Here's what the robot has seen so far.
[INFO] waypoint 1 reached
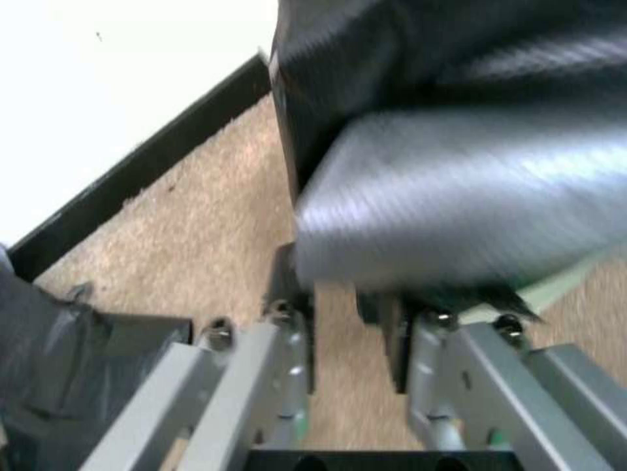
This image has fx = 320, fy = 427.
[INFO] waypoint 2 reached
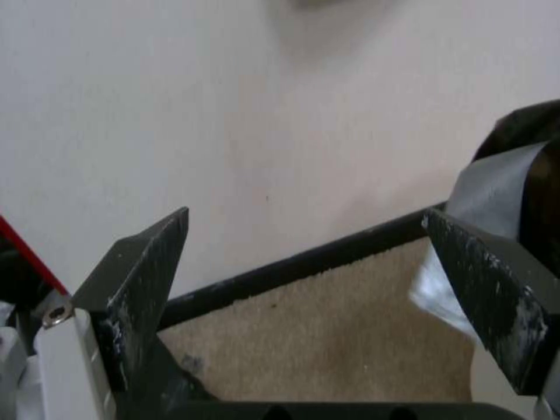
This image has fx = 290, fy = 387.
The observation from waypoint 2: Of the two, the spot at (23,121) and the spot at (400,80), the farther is the spot at (400,80).
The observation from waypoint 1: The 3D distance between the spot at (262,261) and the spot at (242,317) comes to 6 centimeters.
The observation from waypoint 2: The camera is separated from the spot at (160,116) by 36 centimeters.
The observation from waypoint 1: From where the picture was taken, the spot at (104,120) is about 42 centimeters away.
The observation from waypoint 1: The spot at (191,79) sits 45 centimeters from the camera.
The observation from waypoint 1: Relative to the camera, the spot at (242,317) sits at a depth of 39 centimeters.
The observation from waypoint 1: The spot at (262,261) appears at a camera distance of 41 centimeters.
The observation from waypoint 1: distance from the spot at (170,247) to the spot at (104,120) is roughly 15 centimeters
